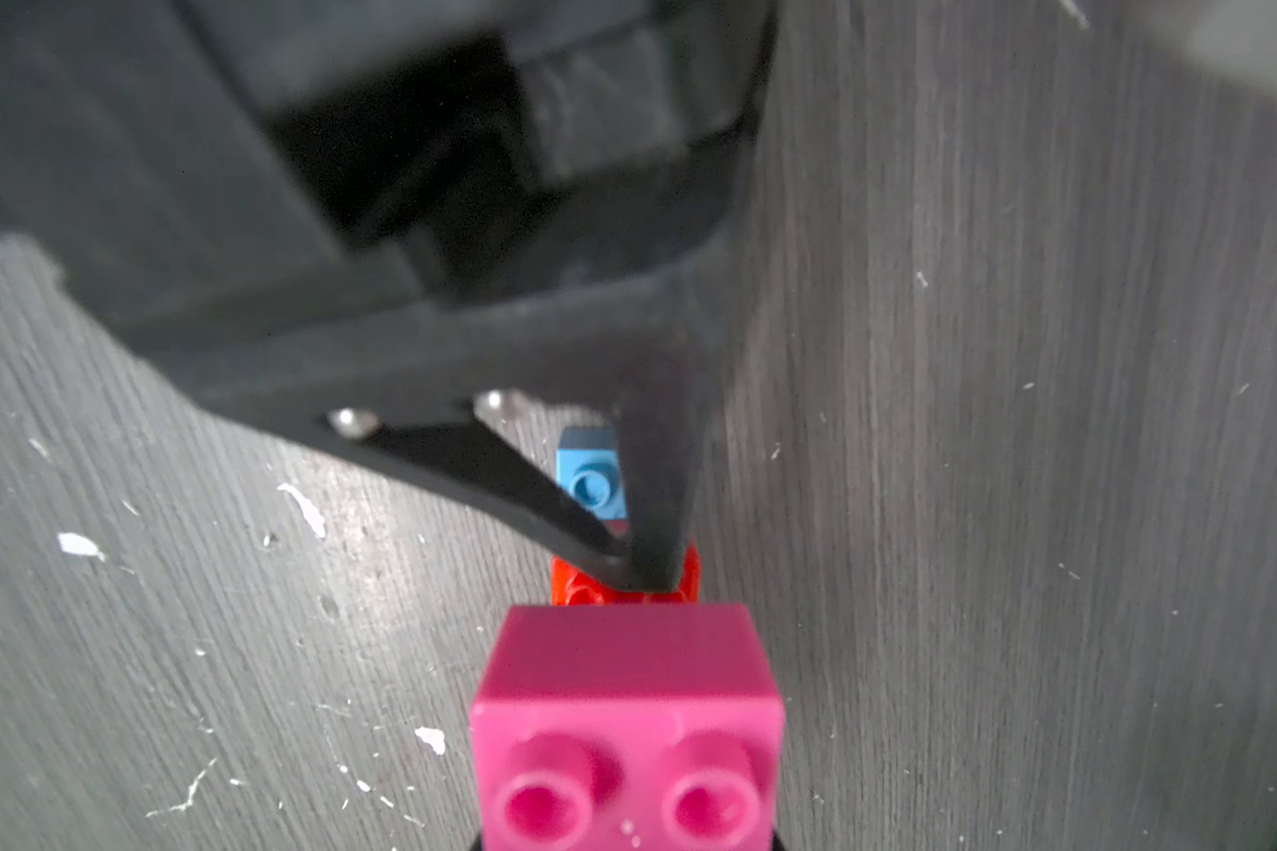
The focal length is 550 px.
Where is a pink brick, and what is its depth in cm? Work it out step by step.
Location: (630, 714)
Edges: (479, 791), (774, 786)
Apparent span = √((774 − 479)² + (791 − 786)²) = 295 px
Physical span ≈ 3.1 cm
Distance from the camera = focal length × physical span / apparent span = 550 × 3.1 / 295 = 5.8 cm
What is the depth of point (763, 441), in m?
0.148
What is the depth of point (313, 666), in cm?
16.0
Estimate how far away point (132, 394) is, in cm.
13.6
